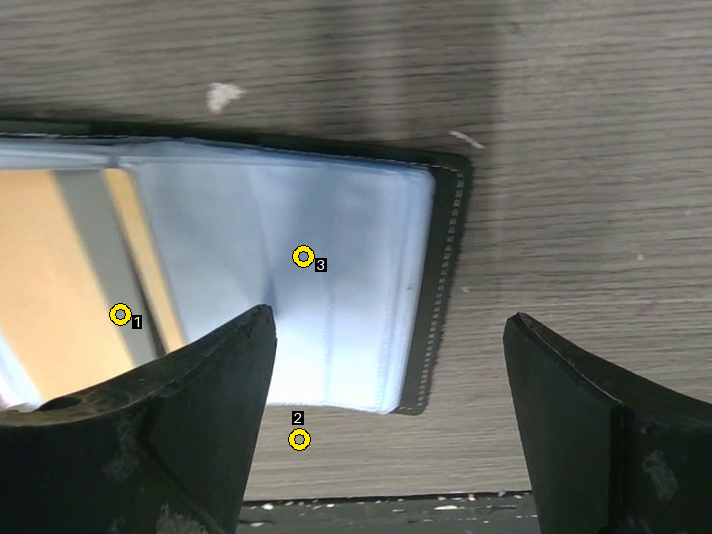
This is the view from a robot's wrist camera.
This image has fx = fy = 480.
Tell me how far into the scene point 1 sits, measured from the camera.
15.2 centimeters
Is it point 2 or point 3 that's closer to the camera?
Point 3
